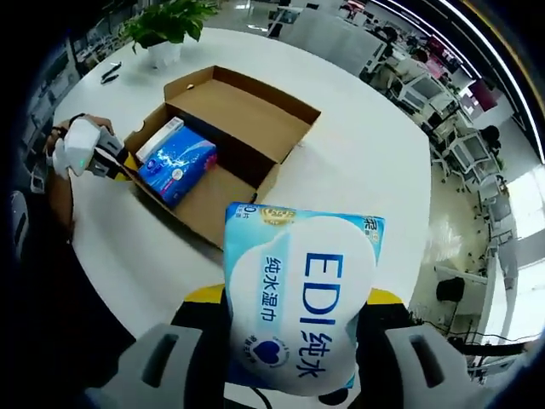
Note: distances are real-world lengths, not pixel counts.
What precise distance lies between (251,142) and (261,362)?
0.285m

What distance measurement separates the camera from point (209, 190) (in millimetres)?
324

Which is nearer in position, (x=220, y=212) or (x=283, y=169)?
(x=220, y=212)

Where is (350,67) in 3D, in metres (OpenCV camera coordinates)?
(0.337, -0.709, 0.653)

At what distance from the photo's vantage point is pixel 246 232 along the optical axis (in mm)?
85

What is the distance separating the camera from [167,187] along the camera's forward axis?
9.96 inches

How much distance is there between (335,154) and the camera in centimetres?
42.7

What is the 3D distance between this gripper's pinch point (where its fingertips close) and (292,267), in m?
0.057

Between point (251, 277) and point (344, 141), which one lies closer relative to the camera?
point (251, 277)

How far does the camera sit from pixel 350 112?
0.511 metres

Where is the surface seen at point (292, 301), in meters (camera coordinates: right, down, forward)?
(0.004, 0.043, 0.076)

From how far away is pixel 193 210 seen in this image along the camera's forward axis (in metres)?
0.305

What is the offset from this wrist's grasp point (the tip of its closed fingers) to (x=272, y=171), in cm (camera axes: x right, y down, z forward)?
(-2.7, -11.0, 13.6)

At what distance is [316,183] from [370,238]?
31.5cm

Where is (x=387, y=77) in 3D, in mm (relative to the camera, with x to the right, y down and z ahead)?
(1401, -1767, 1647)

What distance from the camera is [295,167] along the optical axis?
0.386 metres

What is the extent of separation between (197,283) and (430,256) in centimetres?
207.3

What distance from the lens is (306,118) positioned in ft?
1.135

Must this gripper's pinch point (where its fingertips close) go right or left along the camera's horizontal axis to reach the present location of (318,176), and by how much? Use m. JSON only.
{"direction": "right", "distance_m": 0.068}

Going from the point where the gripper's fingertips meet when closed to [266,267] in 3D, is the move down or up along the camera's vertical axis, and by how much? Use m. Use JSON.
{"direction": "up", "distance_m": 0.028}

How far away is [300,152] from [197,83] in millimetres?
308

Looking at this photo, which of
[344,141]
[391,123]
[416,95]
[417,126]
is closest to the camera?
[344,141]

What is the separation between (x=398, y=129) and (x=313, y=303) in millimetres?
758

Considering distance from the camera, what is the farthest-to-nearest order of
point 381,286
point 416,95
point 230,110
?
point 416,95 → point 381,286 → point 230,110

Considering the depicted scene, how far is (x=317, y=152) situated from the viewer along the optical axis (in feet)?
1.357

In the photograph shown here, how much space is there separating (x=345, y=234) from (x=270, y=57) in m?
0.787

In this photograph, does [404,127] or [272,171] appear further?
[404,127]
